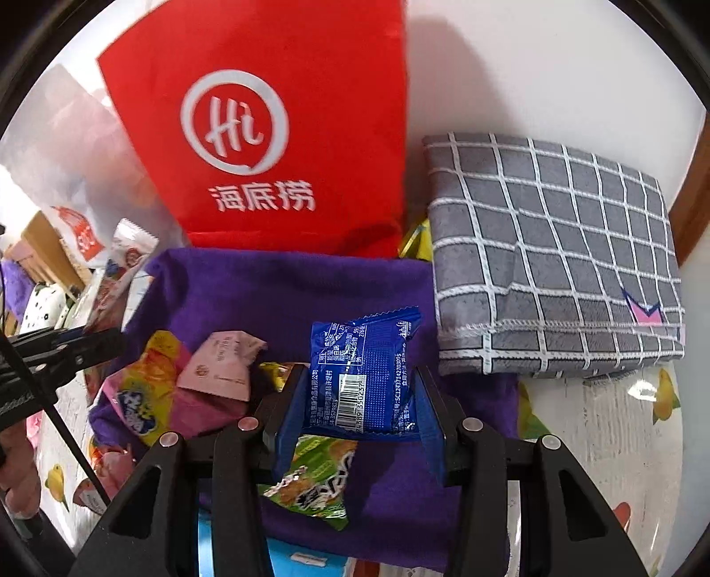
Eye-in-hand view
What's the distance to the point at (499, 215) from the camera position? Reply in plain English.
The point at (499, 215) sits 19.9 centimetres from the camera.

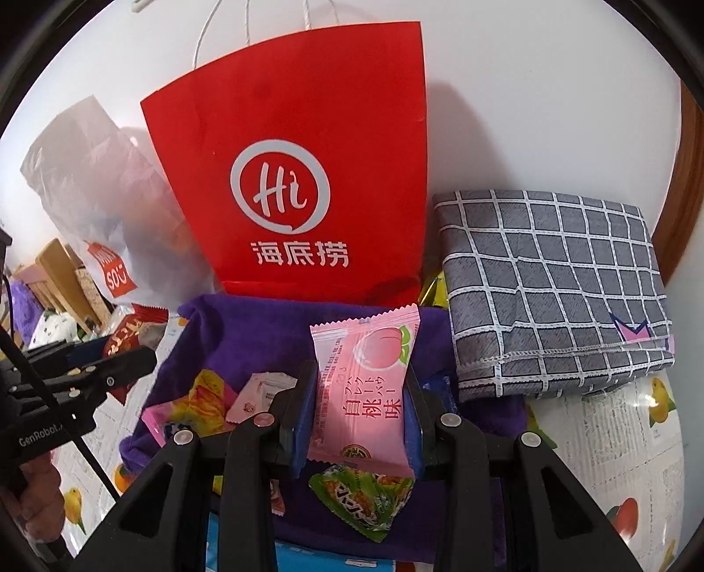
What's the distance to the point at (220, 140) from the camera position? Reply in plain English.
The point at (220, 140) sits 15.9 centimetres from the camera.

